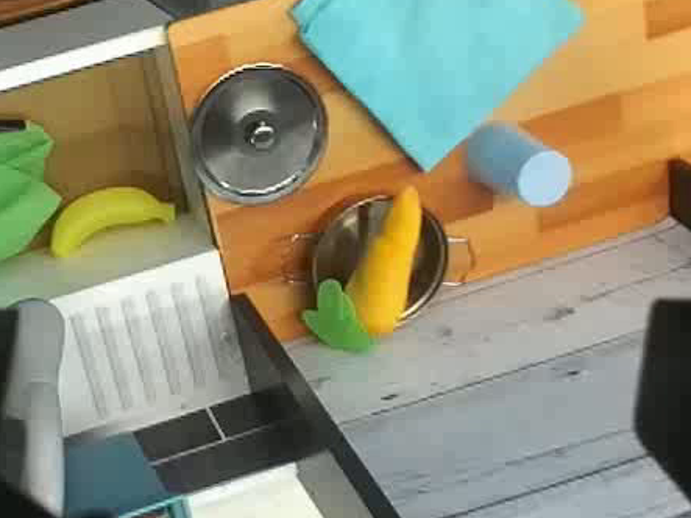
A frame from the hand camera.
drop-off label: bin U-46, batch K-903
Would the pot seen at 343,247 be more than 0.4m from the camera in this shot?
yes
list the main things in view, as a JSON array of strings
["cloth", "metal lid", "metal pot", "carrot with leafy top", "banana", "cylinder"]
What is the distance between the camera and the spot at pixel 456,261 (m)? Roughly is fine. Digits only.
0.83
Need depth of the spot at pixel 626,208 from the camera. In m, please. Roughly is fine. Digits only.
0.87
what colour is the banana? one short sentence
The banana is yellow.
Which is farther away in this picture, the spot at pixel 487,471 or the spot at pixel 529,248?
spot at pixel 529,248
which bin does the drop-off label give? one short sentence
The label gives bin U-46.
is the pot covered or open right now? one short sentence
The pot is open.
